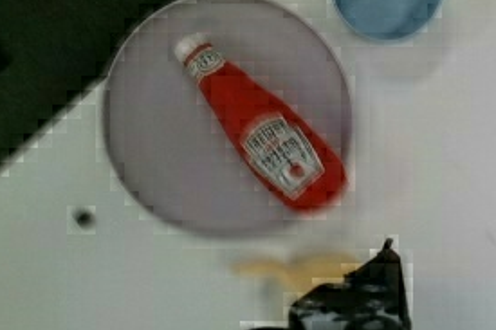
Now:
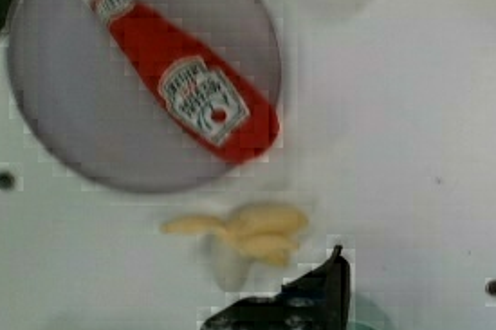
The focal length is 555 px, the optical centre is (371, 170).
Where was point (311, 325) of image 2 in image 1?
on the gripper
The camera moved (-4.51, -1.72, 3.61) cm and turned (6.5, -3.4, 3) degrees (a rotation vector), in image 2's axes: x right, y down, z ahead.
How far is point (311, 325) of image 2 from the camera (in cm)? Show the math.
Same point in image 1: it moves with the camera, so can't triangulate
Depth ≈ 11.1 cm
